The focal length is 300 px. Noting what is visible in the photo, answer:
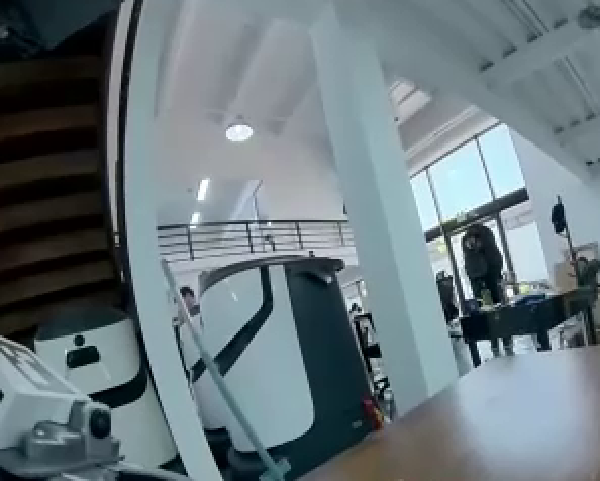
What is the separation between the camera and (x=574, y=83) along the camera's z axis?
236.4cm

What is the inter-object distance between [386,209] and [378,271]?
0.252 m

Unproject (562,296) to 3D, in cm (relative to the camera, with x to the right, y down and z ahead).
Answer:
(133.8, 21.0, 118.7)

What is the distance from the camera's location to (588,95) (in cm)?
243.1

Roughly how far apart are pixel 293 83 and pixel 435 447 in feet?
19.504

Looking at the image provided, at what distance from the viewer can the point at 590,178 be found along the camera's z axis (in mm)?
3890

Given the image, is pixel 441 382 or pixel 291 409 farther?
pixel 291 409

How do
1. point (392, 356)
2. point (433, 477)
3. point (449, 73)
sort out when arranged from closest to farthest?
1. point (433, 477)
2. point (392, 356)
3. point (449, 73)

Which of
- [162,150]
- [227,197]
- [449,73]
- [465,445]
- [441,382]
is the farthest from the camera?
[227,197]

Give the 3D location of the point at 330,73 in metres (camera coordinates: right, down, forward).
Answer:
(0.102, -0.829, 1.559)

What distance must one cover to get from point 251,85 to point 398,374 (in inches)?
214.09

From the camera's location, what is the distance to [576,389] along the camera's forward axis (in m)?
0.329

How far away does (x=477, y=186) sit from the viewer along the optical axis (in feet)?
20.923

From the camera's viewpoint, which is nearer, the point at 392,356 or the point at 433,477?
the point at 433,477

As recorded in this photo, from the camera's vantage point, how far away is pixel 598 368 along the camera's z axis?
36.5cm

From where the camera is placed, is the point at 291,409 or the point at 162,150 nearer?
the point at 291,409

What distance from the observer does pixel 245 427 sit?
3.064 feet

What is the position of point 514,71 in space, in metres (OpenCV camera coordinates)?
(1.572, -1.542, 2.123)

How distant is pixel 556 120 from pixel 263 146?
229.70 inches

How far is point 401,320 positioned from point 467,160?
271.36 inches

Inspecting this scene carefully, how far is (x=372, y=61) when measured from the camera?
1.532 meters

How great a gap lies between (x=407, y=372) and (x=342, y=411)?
1.310 feet

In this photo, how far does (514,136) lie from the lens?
5.391 m
